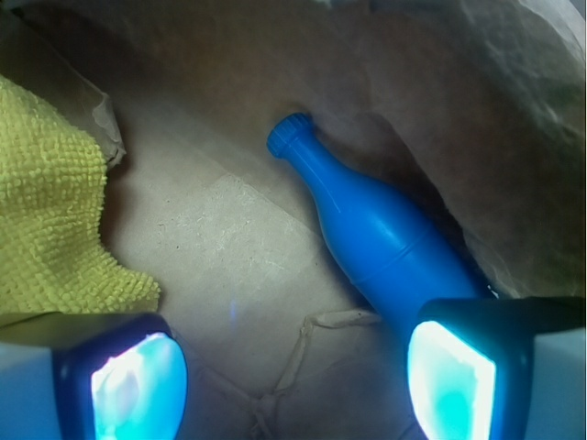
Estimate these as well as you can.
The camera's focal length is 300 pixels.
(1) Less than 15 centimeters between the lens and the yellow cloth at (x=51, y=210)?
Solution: yes
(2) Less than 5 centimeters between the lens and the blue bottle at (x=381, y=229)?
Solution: no
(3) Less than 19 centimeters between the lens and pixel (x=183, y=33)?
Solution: yes
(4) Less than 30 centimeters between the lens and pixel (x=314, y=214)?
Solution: yes
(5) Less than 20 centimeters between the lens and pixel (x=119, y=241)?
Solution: yes
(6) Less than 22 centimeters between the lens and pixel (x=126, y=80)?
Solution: yes
